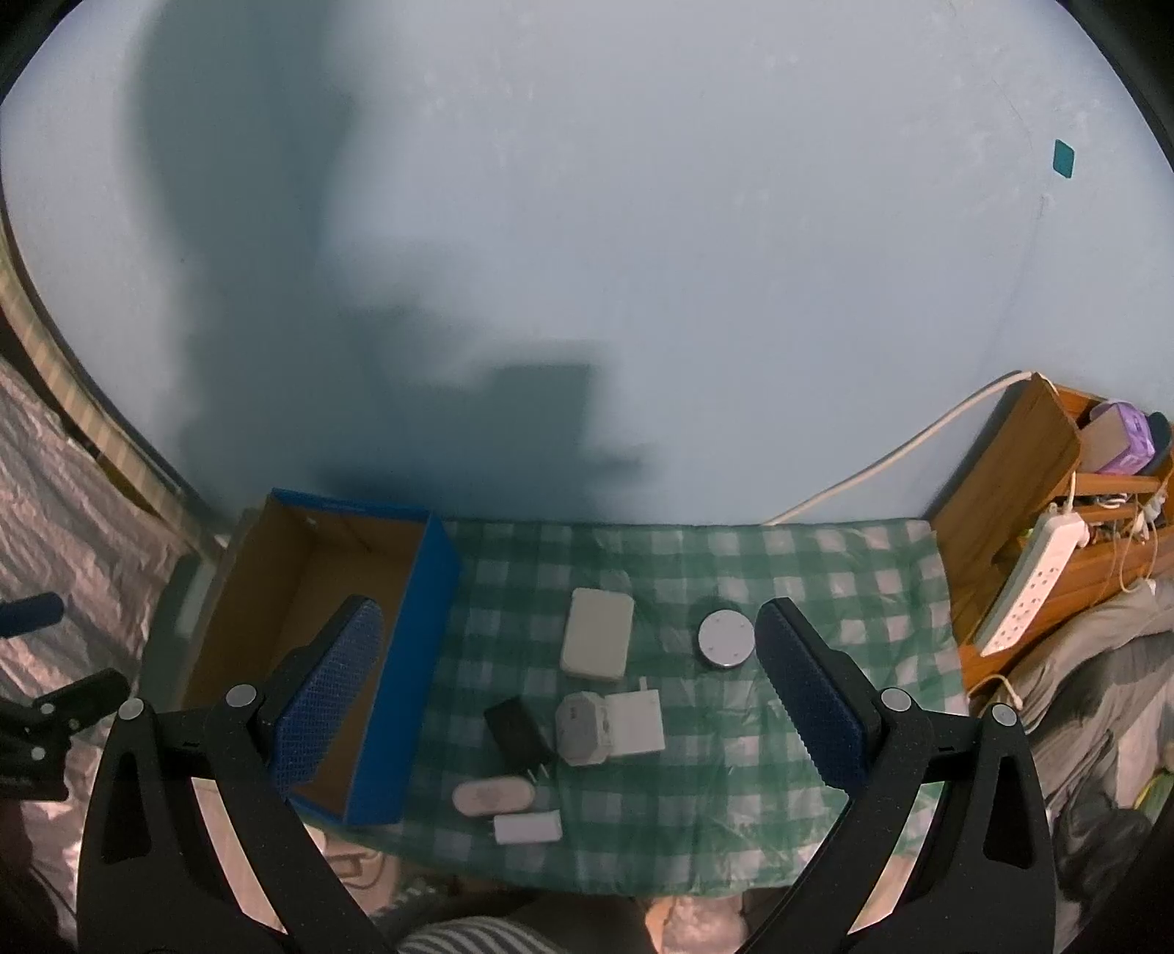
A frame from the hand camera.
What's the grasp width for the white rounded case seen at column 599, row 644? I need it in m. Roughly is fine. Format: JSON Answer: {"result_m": 0.06}
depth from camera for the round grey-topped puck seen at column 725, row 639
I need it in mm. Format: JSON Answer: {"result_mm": 395}
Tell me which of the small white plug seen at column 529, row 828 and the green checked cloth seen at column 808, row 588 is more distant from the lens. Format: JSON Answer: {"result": "green checked cloth"}
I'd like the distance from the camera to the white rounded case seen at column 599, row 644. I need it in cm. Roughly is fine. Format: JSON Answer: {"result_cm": 41}
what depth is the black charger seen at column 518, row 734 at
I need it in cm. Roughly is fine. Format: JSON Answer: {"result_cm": 35}
